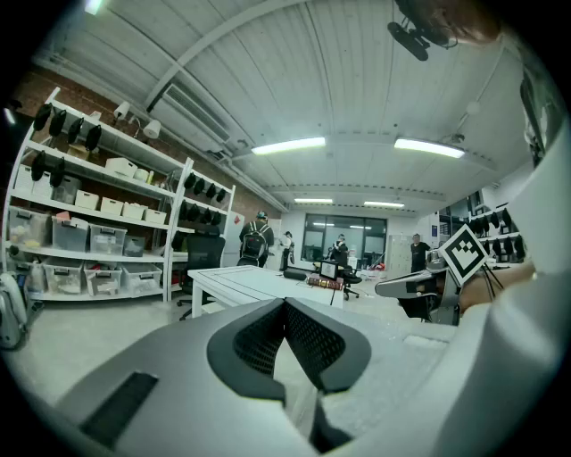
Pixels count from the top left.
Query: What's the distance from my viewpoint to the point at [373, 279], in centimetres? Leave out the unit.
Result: 432.1
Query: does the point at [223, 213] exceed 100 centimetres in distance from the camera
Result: Yes
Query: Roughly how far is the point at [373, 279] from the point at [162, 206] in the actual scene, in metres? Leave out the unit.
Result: 6.257
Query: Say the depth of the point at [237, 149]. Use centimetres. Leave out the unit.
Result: 268.6
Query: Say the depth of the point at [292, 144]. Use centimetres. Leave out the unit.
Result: 187.0
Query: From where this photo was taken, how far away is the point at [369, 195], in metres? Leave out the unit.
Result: 3.851
